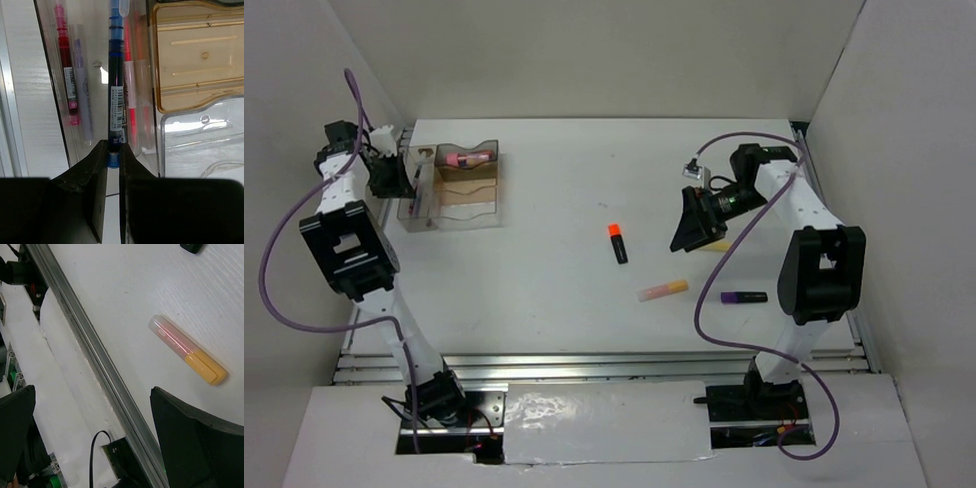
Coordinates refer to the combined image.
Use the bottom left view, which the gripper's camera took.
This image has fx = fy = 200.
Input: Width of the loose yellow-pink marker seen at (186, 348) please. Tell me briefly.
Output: 0.024 meters or so.
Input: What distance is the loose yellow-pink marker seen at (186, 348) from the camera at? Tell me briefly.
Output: The camera is 0.245 meters from the loose yellow-pink marker seen at (186, 348).
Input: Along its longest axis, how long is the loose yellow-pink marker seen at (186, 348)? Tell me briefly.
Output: I'd say 0.119 meters.
